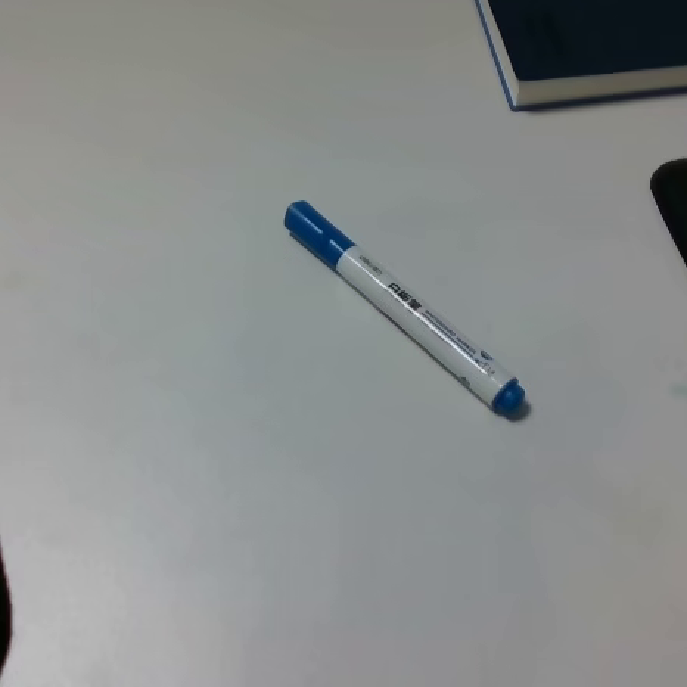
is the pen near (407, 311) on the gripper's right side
yep

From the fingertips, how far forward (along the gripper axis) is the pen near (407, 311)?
25.5 cm

